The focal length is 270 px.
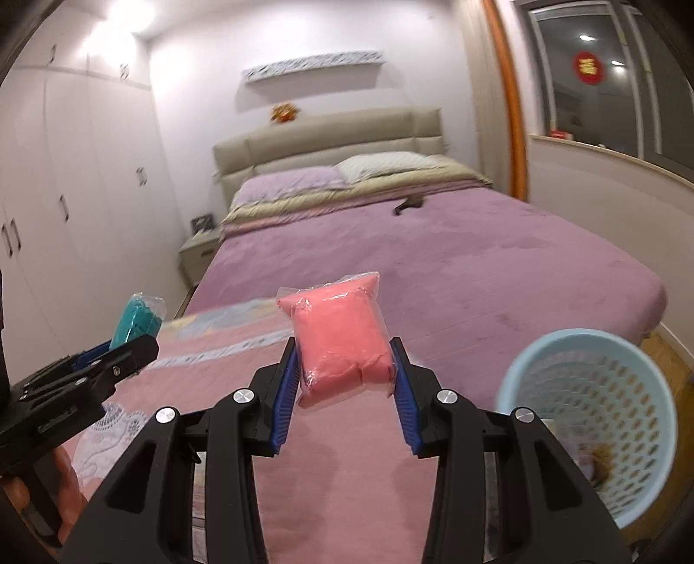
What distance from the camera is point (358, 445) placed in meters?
0.193

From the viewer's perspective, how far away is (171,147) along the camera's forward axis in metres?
1.745

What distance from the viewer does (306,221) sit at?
4.608 ft

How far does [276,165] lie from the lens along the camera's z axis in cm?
183.5

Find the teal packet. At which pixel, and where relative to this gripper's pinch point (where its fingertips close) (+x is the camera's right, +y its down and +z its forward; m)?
(134, 319), offset (-0.140, -0.012, 0.004)

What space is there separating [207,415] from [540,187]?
2.388 metres

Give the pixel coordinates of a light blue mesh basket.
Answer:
(577,347)

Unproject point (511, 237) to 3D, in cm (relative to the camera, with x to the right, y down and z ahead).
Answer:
(63.5, -17.0, 88.4)

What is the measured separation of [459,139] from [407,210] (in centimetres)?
151.6

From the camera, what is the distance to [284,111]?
1771 millimetres

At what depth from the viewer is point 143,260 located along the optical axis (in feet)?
4.585

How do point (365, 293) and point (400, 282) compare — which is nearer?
point (365, 293)

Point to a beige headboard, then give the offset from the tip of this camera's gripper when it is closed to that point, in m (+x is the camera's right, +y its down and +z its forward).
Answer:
(325, 139), offset (-0.165, -1.130, 1.721)

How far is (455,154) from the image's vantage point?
2.216 meters

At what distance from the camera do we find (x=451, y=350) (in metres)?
0.501

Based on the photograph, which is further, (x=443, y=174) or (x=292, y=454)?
(x=443, y=174)

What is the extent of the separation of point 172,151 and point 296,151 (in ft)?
3.782

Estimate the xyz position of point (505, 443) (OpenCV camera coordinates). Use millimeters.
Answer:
(50, 51, 63)

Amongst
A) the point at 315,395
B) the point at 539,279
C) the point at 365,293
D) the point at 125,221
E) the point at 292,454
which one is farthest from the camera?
the point at 125,221

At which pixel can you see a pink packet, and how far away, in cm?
[342, 342], 11.4 cm

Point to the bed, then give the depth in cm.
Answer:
[456,260], 80.0 cm

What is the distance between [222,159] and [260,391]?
85.02 inches

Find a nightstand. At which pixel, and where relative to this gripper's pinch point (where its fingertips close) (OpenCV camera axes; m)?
(197,256), offset (-1.186, -0.238, 1.758)
